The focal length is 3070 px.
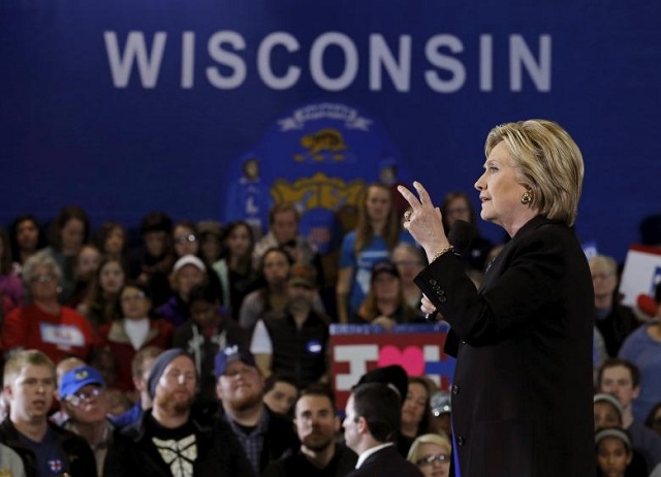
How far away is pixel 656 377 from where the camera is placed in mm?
15062

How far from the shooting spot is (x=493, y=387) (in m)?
5.75

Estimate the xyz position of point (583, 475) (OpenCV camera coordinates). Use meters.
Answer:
(0.47, 0.44, 5.73)

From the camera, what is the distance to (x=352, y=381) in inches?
573

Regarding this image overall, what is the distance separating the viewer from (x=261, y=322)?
51.3 feet

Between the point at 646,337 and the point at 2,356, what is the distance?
127 inches

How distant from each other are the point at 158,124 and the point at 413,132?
170 cm

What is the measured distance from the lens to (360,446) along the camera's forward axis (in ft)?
33.2

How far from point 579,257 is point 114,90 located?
1463 cm

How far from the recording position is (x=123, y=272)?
54.6 feet

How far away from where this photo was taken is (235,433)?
13.0 meters

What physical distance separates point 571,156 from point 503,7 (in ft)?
48.6

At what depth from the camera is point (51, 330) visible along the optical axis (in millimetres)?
15359

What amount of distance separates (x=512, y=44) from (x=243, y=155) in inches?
76.0

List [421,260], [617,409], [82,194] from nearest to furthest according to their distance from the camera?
[617,409], [421,260], [82,194]

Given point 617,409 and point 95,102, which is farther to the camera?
point 95,102

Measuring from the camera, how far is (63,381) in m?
13.4

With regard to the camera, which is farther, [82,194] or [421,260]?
[82,194]

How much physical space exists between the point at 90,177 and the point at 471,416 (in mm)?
14618

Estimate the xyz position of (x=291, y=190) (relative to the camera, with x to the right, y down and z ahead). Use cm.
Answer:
(-25, -31, 2011)

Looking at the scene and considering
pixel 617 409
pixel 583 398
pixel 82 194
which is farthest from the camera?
pixel 82 194

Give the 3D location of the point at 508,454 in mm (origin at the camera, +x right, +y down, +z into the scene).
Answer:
(333, 404, 5738)

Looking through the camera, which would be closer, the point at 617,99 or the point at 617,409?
the point at 617,409
